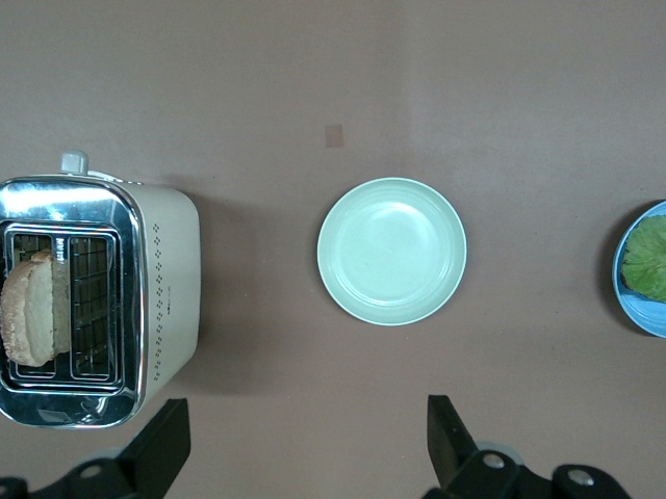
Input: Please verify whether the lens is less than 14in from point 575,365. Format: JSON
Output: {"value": false}
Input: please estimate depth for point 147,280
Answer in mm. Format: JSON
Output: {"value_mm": 388}
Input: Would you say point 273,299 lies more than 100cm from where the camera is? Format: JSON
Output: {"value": false}
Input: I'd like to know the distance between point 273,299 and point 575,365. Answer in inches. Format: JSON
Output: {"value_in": 17.6}
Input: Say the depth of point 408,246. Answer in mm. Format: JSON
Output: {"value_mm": 552}
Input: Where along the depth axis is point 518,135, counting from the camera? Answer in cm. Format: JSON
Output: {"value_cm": 54.4}
